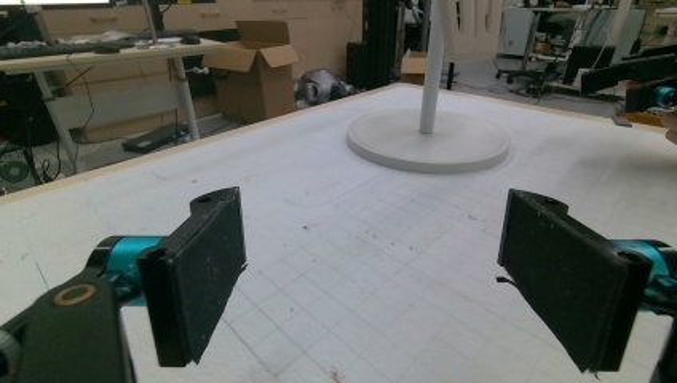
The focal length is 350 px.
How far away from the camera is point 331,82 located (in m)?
2.55

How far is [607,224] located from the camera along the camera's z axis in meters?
0.29

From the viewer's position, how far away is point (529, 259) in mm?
90

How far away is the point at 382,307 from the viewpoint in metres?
0.22

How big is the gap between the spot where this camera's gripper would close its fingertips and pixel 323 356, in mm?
116

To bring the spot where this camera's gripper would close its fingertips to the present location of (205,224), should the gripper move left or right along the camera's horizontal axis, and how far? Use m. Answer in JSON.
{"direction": "left", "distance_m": 0.040}

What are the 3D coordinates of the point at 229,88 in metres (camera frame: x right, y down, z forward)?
(-0.758, -0.711, 2.390)

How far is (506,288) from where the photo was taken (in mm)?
232

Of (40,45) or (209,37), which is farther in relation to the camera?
(209,37)

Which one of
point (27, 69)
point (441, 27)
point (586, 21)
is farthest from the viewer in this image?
point (586, 21)

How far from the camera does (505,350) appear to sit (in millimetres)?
193

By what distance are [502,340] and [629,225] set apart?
0.19 meters

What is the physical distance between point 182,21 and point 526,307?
8.633 ft

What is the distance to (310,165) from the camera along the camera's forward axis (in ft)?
1.33

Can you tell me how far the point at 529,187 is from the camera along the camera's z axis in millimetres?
352

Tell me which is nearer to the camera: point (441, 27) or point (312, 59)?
point (441, 27)

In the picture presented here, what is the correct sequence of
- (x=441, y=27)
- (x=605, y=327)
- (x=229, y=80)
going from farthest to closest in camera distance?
(x=229, y=80) > (x=441, y=27) > (x=605, y=327)

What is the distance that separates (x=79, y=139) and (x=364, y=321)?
2681 mm

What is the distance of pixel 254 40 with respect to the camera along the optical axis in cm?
242.1

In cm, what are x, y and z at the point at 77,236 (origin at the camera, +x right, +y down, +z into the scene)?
(-22.2, 3.9, 29.2)

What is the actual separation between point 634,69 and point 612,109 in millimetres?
2928

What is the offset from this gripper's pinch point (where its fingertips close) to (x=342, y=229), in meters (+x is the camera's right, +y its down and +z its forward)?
(-0.006, 0.025, 0.182)

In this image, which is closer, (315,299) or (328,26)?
(315,299)

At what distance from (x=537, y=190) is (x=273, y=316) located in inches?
11.16

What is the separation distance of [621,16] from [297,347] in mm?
3798

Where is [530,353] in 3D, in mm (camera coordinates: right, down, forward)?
(106, 90, 190)

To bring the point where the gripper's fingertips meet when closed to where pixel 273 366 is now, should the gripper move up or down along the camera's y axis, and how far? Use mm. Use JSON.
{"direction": "down", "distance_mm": 87}
